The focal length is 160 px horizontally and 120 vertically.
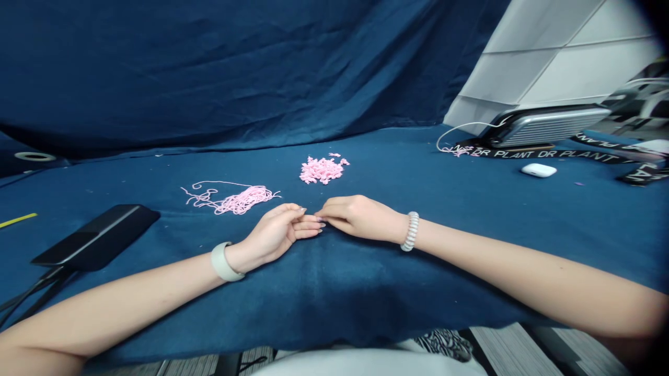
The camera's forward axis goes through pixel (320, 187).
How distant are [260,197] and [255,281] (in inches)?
7.94

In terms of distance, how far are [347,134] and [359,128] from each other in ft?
0.168

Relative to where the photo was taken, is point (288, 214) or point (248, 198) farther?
point (248, 198)

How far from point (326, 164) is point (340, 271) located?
0.310 metres

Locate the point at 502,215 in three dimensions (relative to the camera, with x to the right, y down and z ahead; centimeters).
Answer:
(31.2, 6.4, 28.3)

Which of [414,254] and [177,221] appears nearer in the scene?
[414,254]

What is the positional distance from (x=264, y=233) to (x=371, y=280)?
0.157 m

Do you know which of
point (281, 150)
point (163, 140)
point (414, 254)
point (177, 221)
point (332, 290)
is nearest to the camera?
point (332, 290)

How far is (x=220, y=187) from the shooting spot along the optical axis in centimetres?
41.2

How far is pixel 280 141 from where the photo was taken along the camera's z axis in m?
0.596

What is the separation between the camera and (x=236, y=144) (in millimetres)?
604

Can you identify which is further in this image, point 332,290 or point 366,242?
point 366,242

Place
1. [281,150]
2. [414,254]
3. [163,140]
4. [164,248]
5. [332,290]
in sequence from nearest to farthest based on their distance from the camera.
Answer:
[332,290], [414,254], [164,248], [281,150], [163,140]

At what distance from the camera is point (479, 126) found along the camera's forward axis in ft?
1.751

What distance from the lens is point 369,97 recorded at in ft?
1.643

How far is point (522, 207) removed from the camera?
0.959 ft

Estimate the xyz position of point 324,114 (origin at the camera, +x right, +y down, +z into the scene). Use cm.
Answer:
(1.0, -32.6, 54.9)

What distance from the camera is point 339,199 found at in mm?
228

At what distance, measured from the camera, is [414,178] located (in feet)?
1.232

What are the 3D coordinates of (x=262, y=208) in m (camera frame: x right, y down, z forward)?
(-0.121, 0.058, 0.340)

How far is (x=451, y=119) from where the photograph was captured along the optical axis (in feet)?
1.995

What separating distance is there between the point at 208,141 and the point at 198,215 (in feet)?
1.491

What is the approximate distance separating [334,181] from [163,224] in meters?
0.365
